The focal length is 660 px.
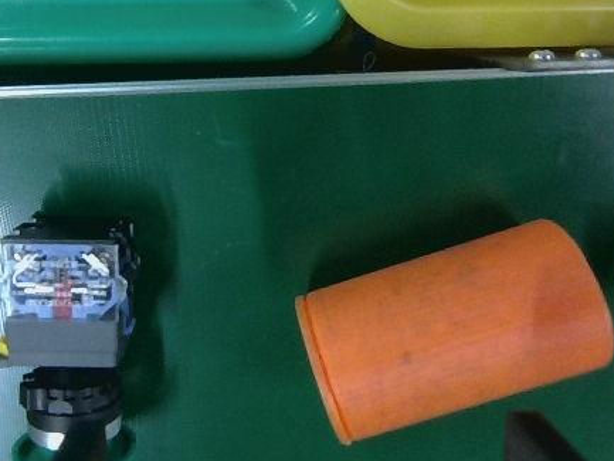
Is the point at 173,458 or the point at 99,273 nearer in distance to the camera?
the point at 99,273

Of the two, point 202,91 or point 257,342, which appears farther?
point 257,342

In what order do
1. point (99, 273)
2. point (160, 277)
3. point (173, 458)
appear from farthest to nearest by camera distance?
point (173, 458), point (160, 277), point (99, 273)

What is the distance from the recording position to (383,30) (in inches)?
9.05

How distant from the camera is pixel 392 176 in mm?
207

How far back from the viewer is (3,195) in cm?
19.5

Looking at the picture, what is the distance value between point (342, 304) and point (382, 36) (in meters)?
0.10

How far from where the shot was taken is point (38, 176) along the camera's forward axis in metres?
0.19

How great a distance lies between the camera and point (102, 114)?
0.19 m

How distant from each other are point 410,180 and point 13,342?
12.7 cm

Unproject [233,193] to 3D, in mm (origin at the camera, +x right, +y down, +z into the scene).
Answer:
(-23, -11, 202)

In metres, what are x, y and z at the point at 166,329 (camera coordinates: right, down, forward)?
(-0.046, 0.032, 0.214)

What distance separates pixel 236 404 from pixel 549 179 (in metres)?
0.12

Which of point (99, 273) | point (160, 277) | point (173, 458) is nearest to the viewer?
point (99, 273)

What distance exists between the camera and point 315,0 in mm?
232

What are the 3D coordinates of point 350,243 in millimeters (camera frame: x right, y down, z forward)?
(14, 4, 212)

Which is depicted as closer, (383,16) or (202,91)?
(202,91)

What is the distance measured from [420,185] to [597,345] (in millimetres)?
66

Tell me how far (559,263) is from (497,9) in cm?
9.5

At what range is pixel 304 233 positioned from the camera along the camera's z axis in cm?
20.9

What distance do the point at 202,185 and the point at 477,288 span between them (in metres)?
0.09

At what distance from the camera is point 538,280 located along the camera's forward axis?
0.19 meters

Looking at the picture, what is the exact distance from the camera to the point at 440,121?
20.3 centimetres
